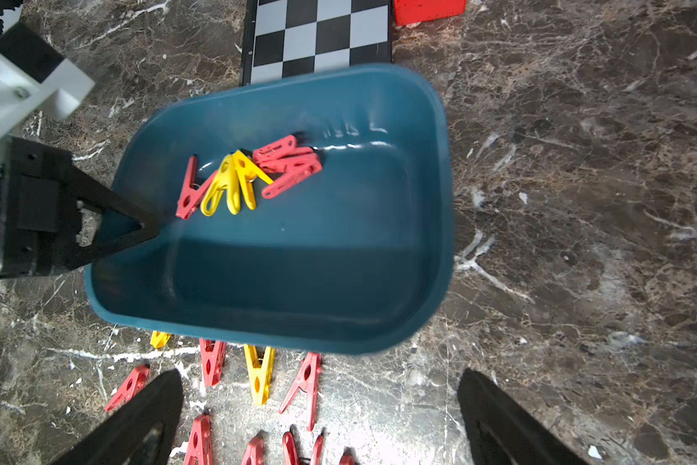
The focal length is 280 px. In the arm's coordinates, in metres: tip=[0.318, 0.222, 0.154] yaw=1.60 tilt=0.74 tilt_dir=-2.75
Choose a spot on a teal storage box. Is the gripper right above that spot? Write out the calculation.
Teal storage box: at (312, 277)
Going straight down, the gripper lands at: (374, 329)
Gap right in the picture ≈ -0.049 m
Gap up in the picture ≈ 0.038 m
Picture right, in the arm's axes = (cos(yaw), sin(yaw)) = (cos(1.60), sin(1.60)) = (-0.029, 1.000)
Picture up, in the arm's axes = (-sin(yaw), cos(yaw)) = (-1.000, -0.029)
Move = gap right × picture right + gap up × picture up = -0.049 × (-0.029, 1.000) + 0.038 × (-1.000, -0.029) = (-0.037, -0.050) m
New position = tip + move = (0.318, 0.222) + (-0.037, -0.050) = (0.281, 0.172) m
Distance to move = √((-0.037)² + (-0.050)²) = 0.062 m
Lined up (within 0.02 m)? 0.062 ≥ 0.02, so no
